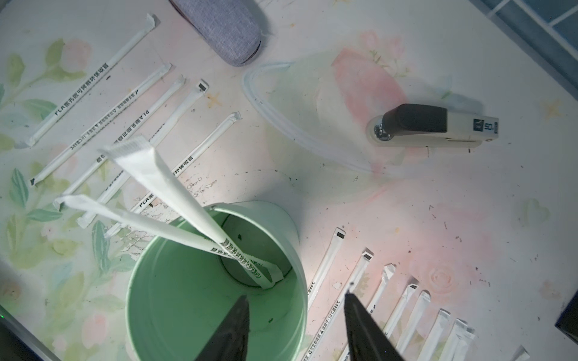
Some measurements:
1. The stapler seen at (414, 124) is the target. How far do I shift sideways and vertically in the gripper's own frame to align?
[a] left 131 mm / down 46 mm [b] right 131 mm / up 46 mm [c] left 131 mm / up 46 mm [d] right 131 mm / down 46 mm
[b] right 131 mm / up 46 mm
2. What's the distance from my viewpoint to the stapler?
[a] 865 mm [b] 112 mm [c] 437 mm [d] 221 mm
[d] 221 mm
